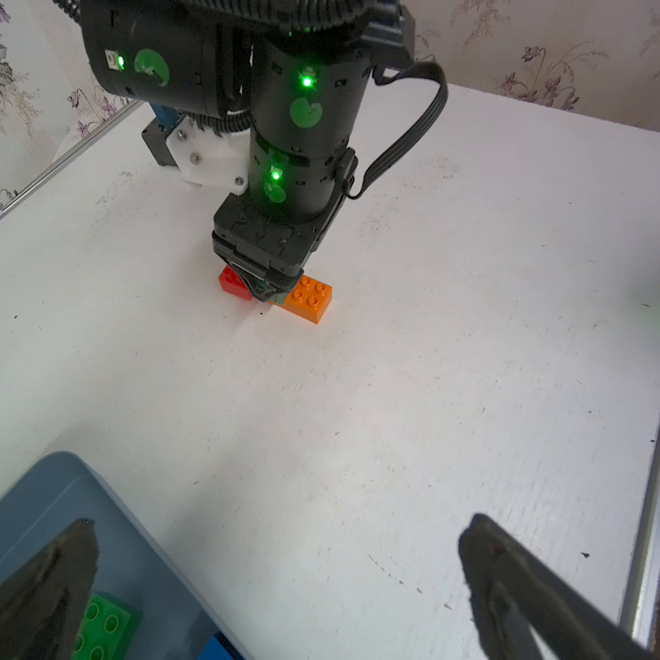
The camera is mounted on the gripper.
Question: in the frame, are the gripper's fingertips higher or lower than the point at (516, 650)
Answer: Higher

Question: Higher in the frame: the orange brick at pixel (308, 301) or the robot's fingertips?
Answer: The orange brick at pixel (308, 301)

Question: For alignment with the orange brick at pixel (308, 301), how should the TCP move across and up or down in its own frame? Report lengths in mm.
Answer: Right by 24mm and down by 49mm

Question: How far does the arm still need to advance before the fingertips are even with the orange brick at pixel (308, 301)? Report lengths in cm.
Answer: 25.3cm

